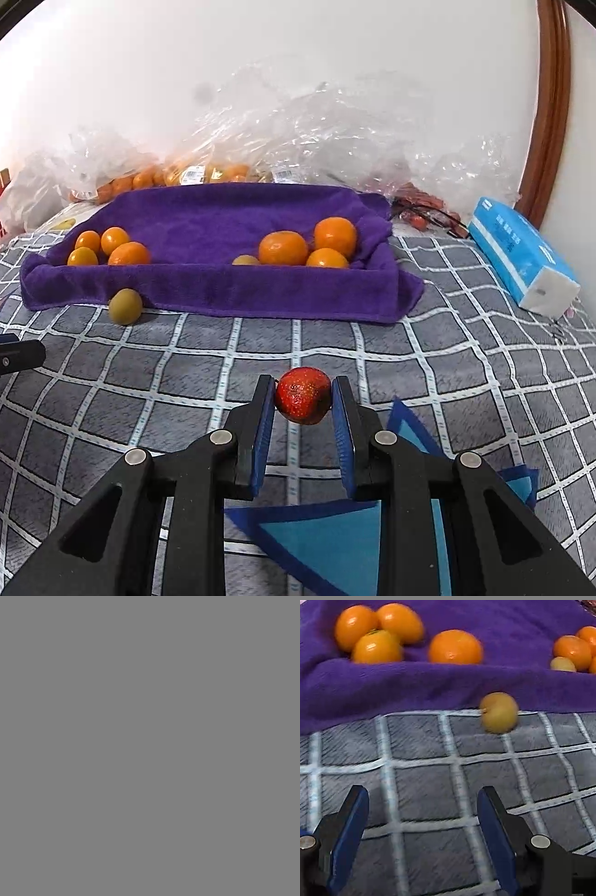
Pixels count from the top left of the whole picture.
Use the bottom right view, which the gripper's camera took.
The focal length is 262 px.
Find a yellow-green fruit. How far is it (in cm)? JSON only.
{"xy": [498, 712], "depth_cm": 16.2}
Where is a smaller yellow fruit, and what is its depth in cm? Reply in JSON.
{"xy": [562, 664], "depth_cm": 21.0}
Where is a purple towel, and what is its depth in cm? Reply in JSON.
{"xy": [470, 600], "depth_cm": 28.4}
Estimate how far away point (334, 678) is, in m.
0.13
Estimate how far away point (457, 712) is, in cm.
17.9
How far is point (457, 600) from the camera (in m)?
0.28
